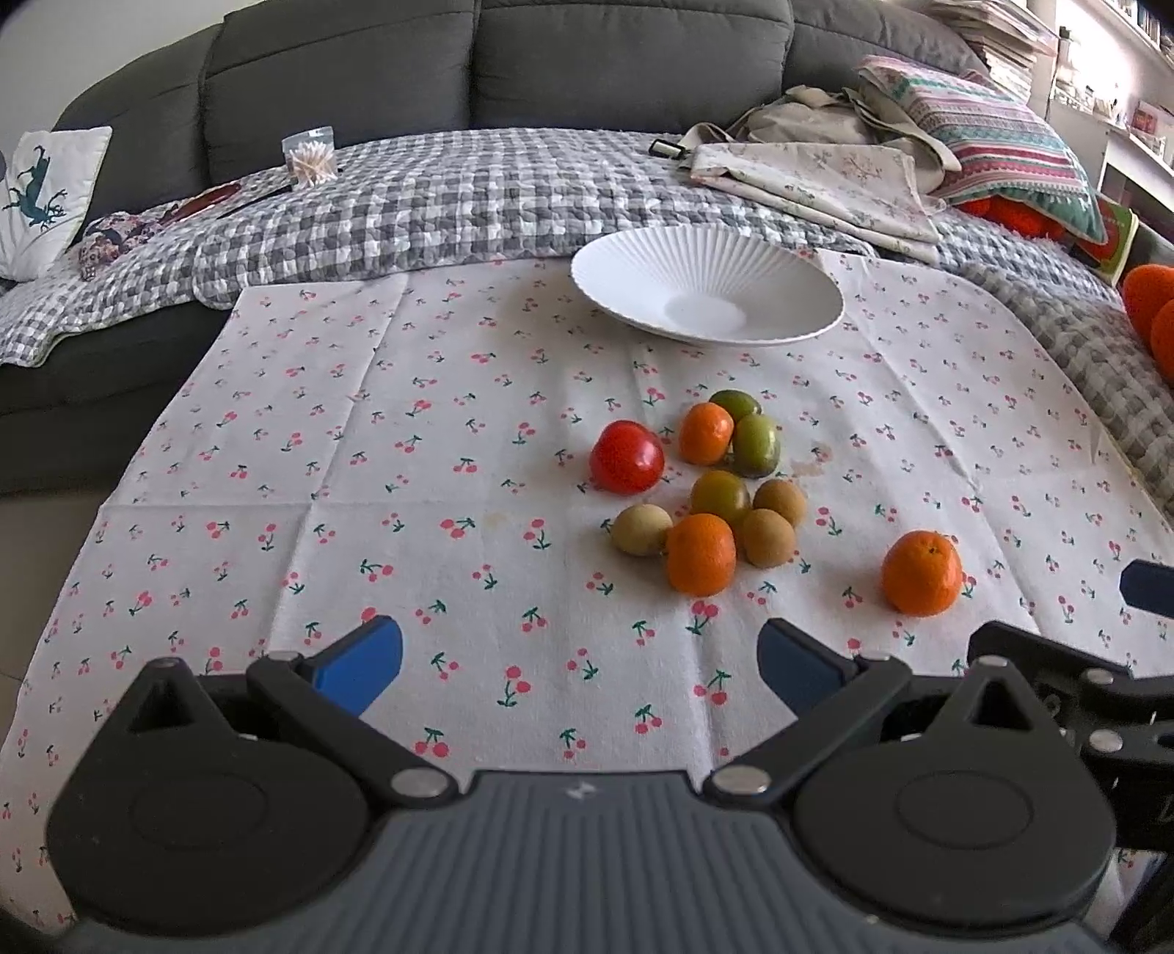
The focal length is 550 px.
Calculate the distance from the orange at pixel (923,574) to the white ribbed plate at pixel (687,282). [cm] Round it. 32
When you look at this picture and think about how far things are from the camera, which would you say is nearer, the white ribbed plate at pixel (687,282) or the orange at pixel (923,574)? orange
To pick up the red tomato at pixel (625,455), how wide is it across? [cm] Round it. 4
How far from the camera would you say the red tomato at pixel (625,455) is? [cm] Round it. 27
